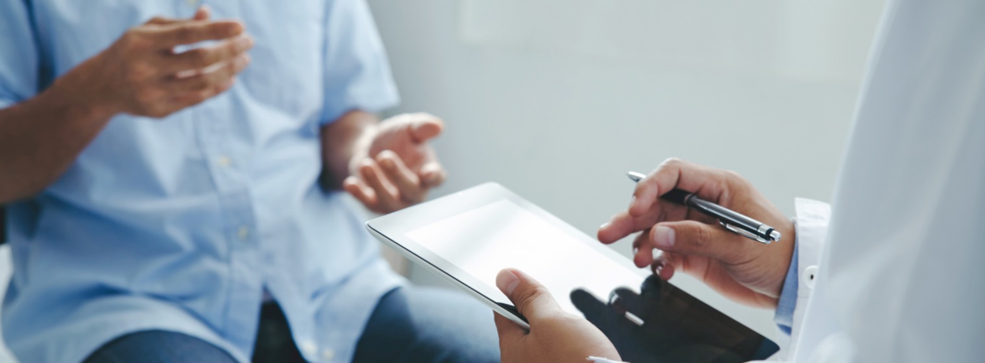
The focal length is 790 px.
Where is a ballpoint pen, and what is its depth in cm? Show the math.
Position in the image: (719, 212)
Endpoints: (627, 173), (778, 240)
Apparent span = √((778 − 627)² + (240 − 173)²) = 165 px
Real span ≈ 13.0 cm
Distance from the camera = focal length × real span / apparent span = 790 × 13.0 / 165 = 62.2 cm
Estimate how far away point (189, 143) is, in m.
0.807
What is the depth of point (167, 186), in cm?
78.6
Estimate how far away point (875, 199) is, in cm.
42.5
